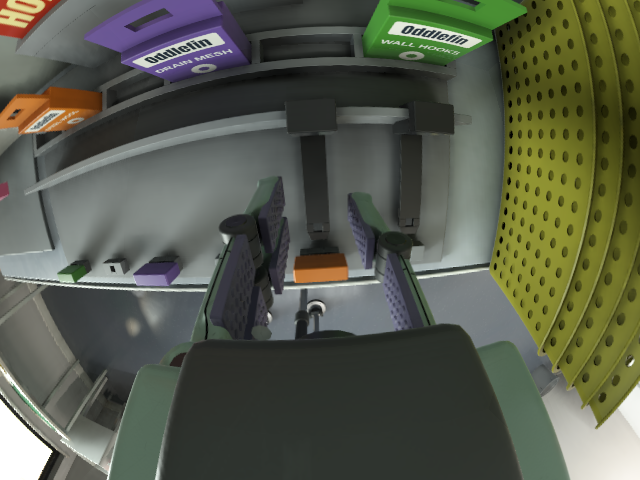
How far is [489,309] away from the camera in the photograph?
1.261 metres

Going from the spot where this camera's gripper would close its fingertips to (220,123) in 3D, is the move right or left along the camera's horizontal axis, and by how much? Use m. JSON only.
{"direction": "left", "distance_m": 0.060}

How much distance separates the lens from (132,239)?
0.665 ft

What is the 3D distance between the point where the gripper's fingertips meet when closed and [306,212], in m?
0.056

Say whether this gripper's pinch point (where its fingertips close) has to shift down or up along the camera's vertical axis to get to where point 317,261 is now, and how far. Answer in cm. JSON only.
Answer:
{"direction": "down", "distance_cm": 2.5}

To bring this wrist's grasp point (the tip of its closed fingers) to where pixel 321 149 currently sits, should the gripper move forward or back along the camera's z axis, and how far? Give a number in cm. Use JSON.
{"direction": "forward", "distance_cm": 3.7}

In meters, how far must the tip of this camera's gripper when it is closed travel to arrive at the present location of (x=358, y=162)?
0.081

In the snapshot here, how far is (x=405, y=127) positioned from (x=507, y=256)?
16.3cm

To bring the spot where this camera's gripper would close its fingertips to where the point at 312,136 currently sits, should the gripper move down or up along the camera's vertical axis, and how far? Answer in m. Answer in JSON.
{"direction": "up", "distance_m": 0.065}

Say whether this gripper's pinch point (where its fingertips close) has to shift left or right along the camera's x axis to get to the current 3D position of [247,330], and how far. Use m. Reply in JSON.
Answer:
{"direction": "left", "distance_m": 0.025}

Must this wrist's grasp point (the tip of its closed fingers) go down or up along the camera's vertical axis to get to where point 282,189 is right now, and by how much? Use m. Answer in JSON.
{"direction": "up", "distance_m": 0.019}

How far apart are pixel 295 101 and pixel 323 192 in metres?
0.074

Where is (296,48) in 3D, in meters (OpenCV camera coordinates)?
(-0.018, -0.147, 0.152)

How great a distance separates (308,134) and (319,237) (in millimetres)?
79

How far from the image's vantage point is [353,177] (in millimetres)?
191

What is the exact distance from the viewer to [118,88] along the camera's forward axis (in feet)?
0.479

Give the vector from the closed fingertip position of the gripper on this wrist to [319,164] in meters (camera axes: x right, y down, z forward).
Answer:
(0.001, -0.046, 0.041)

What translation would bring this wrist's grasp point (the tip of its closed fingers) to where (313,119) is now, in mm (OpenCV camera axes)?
(-3, -57, -6)

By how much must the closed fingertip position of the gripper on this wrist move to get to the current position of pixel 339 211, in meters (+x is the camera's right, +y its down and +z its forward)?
(0.017, -0.014, 0.068)

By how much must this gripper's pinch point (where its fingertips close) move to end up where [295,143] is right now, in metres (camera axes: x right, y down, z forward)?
(-0.018, -0.065, 0.048)
